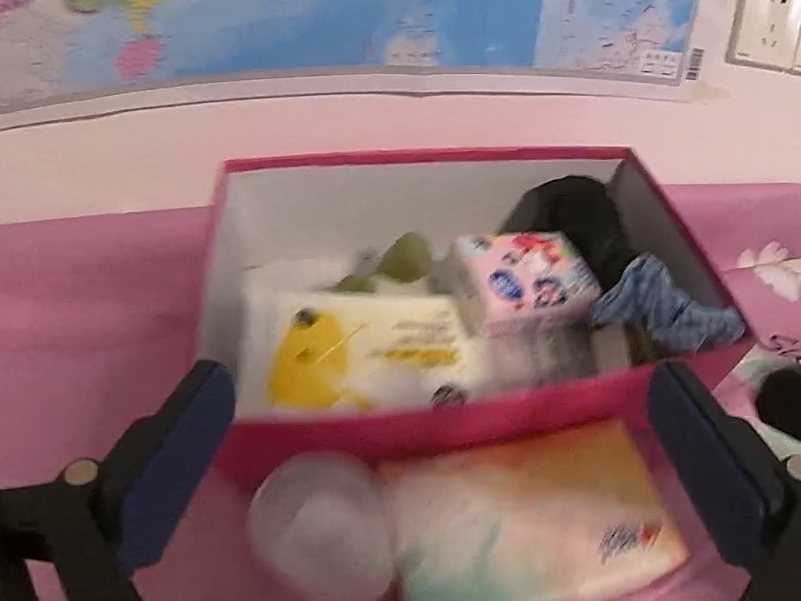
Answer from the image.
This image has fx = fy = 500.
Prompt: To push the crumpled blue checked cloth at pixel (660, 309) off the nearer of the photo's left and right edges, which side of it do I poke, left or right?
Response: Left.

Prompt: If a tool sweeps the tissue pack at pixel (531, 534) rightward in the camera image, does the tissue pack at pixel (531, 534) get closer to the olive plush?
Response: No.

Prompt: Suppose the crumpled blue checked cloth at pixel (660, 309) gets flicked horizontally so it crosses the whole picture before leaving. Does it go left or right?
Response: Left.

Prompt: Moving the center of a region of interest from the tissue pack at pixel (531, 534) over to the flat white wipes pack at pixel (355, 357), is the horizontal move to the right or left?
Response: Left.

